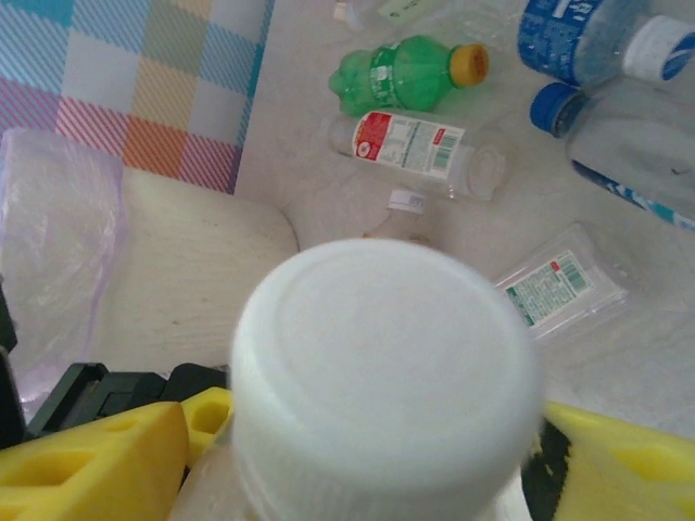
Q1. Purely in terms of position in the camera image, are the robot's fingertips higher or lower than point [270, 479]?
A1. higher

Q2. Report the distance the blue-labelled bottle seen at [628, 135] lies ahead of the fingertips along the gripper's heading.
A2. about 6.6 in

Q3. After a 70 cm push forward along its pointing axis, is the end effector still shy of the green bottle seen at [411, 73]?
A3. no

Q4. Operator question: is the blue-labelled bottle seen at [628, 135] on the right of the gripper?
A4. yes

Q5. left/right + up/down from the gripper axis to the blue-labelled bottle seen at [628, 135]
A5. right by 5.9 in and up by 1.3 in

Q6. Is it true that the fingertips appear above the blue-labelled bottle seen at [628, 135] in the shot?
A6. no

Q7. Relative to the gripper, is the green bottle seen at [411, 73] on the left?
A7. no

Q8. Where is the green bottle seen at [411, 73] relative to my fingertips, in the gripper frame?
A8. right by 2.1 in, up by 2.3 in and forward by 12.5 in

